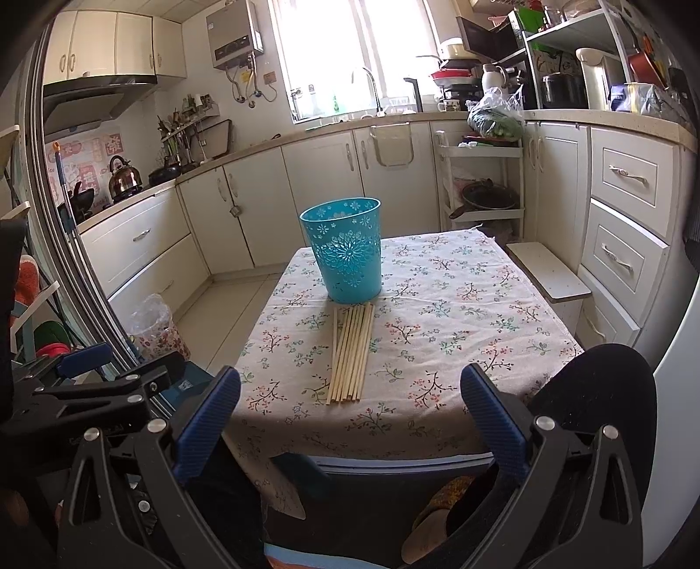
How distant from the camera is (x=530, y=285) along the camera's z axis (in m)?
0.413

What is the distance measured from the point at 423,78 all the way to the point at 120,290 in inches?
89.93

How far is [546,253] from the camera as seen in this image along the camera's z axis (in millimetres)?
835

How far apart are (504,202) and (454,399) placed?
1182 millimetres

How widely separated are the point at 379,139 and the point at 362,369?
42.71 inches

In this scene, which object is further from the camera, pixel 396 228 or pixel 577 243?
pixel 396 228

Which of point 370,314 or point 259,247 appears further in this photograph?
point 259,247

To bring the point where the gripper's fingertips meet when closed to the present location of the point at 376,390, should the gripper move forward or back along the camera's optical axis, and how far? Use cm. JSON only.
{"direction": "forward", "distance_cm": 18.5}

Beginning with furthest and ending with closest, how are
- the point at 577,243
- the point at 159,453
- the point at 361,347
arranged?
the point at 577,243, the point at 361,347, the point at 159,453

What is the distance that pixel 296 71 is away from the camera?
1.445 metres

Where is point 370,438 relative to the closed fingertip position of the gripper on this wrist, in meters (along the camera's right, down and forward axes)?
(0.021, 0.126, 0.151)

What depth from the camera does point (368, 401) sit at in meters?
0.302

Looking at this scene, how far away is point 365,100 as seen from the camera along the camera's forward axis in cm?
155.6

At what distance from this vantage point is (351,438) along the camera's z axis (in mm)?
284

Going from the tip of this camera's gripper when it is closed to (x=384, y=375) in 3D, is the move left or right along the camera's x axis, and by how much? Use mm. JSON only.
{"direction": "right", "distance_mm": 42}

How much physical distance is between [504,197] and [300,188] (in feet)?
3.467

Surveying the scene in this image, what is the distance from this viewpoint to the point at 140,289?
3.643 ft

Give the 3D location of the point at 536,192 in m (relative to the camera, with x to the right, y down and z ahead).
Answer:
(0.821, -0.459, 0.927)

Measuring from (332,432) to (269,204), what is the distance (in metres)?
1.385

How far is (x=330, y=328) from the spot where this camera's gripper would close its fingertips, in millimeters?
307

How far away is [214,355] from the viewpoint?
1114 mm

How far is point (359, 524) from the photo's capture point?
468 millimetres

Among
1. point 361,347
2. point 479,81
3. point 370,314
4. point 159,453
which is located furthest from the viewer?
point 479,81

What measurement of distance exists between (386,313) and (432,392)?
17.4 cm

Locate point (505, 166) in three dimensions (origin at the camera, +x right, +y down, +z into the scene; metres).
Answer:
(0.818, -0.684, 1.134)

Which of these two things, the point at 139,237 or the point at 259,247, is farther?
the point at 259,247

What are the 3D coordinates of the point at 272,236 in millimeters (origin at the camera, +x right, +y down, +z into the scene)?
(-461, -357, 1530)
